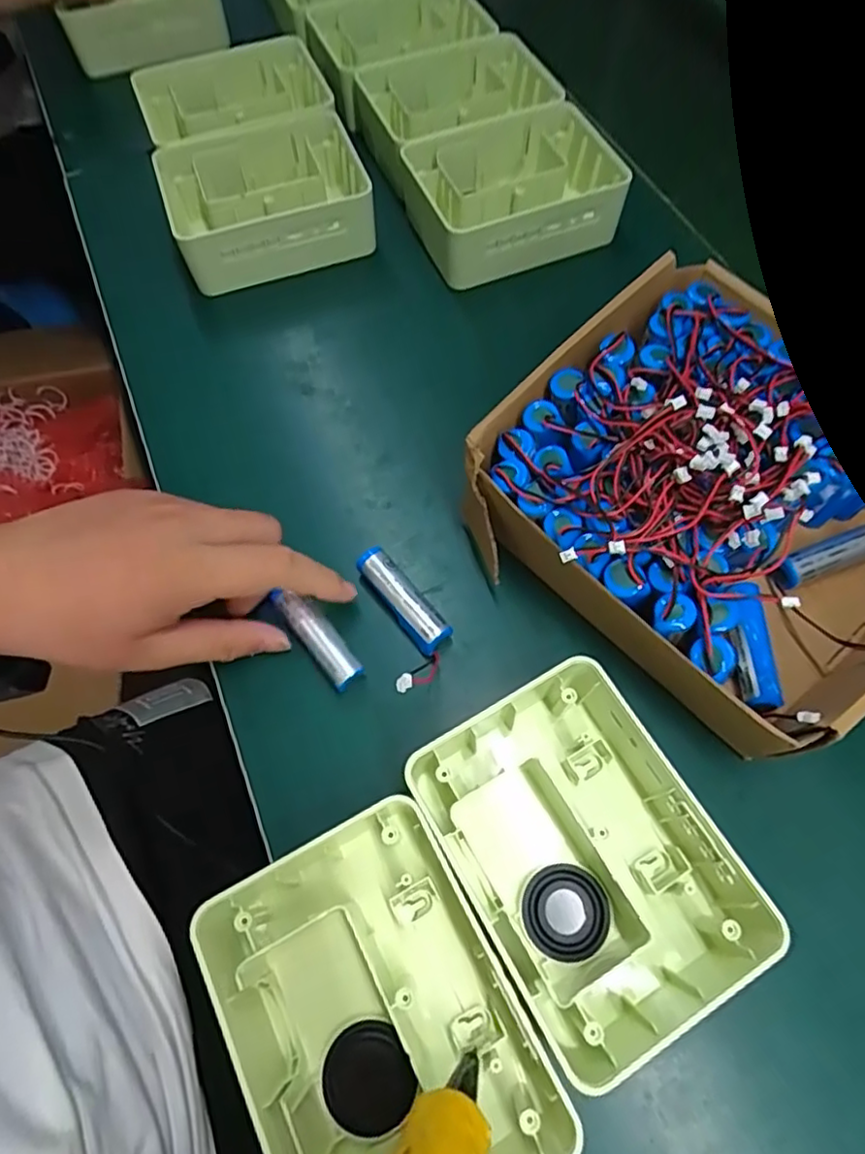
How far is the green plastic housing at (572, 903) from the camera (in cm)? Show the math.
Opposite edges: (495, 703), (690, 1030)
Real size ≈ 17.2 cm
Apparent size = √((690 − 495)² + (1030 − 703)²) = 381 px
Focal length ≈ 630 px
Distance from the camera = focal length × real size / apparent size = 630 × 17.2 / 381 = 28.4 cm
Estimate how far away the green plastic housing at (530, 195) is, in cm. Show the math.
Opposite edges: (412, 226), (622, 160)
Real size ≈ 16.3 cm
Apparent size = √((622 − 412)² + (226 − 160)²) = 220 px
Distance from the camera = focal length × real size / apparent size = 630 × 16.3 / 220 = 46.7 cm
